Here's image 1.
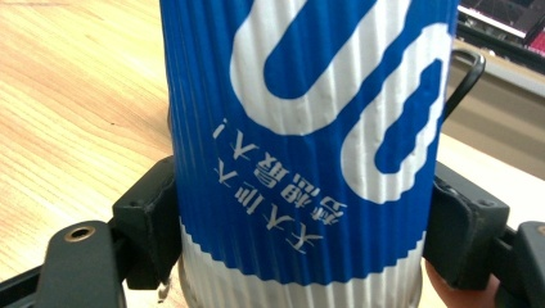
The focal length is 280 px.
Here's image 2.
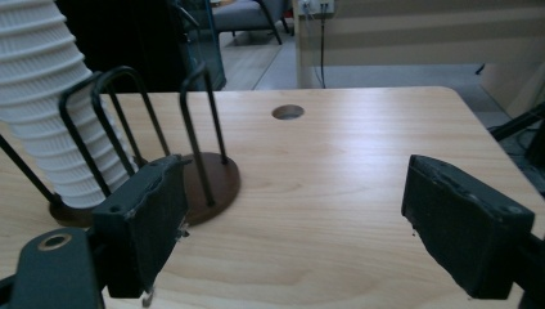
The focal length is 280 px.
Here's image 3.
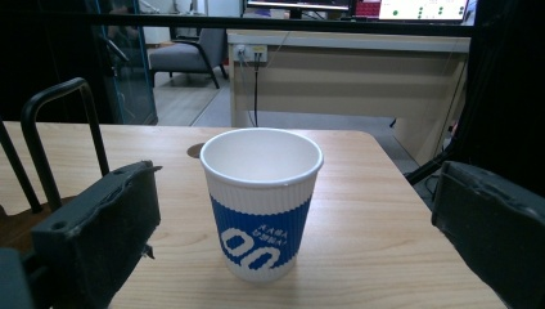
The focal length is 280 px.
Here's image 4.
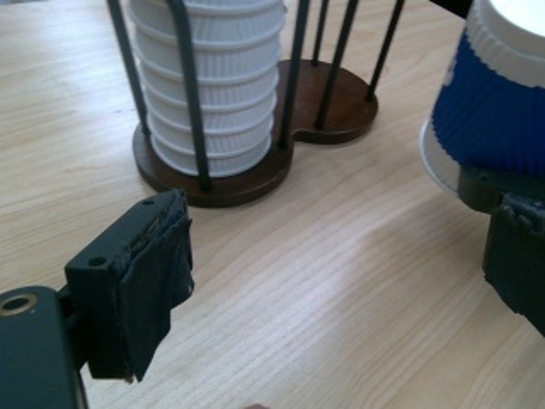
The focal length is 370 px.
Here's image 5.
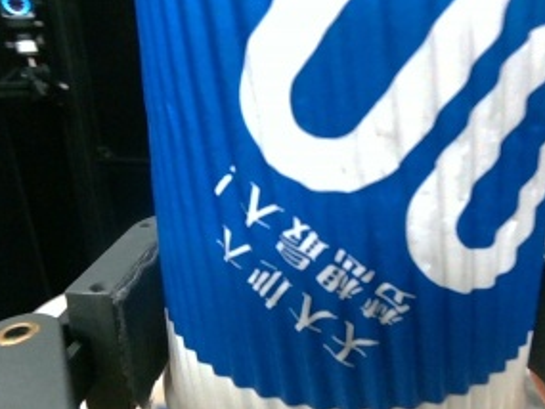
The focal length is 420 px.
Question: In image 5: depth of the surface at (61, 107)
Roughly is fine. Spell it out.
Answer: forty-eight inches

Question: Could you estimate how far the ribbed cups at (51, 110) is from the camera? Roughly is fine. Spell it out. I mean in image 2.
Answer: nine inches

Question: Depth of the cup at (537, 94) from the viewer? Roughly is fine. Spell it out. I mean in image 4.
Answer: five inches

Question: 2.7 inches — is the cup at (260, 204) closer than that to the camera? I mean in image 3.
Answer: no

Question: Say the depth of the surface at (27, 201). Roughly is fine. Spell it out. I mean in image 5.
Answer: fifty inches

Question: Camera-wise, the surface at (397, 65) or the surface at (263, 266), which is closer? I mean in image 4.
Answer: the surface at (263, 266)

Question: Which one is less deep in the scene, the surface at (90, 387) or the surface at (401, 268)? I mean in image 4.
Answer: the surface at (90, 387)

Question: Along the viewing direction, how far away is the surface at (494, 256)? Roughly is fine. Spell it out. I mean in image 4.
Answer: three inches

